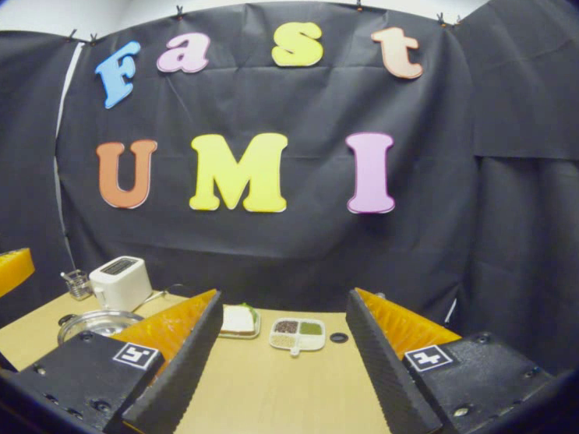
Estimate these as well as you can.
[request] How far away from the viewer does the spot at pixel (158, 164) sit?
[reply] 86.4 cm
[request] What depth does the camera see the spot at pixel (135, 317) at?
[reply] 56.3 cm
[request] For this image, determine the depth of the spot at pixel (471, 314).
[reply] 74.3 cm
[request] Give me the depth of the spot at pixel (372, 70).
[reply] 76.7 cm
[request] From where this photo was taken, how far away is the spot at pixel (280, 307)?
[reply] 95.7 cm
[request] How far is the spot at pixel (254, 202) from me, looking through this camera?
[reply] 89.4 cm
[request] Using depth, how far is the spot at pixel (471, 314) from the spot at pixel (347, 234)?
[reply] 66.8 cm
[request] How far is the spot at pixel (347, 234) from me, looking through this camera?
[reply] 88.3 cm
